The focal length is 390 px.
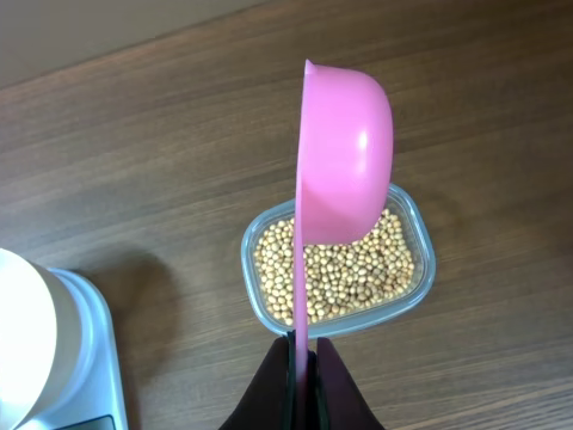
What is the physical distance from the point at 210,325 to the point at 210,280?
46 millimetres

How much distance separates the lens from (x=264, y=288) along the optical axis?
334mm

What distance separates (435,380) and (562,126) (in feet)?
0.983

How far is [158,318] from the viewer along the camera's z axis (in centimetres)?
41.2

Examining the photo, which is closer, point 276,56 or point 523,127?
point 523,127

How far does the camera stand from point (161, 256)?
42.9cm

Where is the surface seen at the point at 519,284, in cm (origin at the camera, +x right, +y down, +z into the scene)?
(22.8, 6.8, 36.6)

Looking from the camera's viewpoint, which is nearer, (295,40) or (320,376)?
(320,376)

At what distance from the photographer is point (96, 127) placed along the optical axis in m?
0.485

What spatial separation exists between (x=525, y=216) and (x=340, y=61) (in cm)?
26.9

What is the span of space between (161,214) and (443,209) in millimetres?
307

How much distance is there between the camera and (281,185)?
0.430 metres

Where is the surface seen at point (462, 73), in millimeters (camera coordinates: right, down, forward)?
(202, -162, 432)

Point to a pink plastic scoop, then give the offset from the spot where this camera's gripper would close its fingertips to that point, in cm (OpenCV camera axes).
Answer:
[338, 133], offset (1.1, -5.9, 1.8)

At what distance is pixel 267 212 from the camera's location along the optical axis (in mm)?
348

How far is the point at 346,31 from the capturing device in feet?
1.536

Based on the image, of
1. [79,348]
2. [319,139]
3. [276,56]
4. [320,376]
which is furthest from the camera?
[276,56]

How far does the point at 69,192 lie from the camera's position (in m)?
0.467
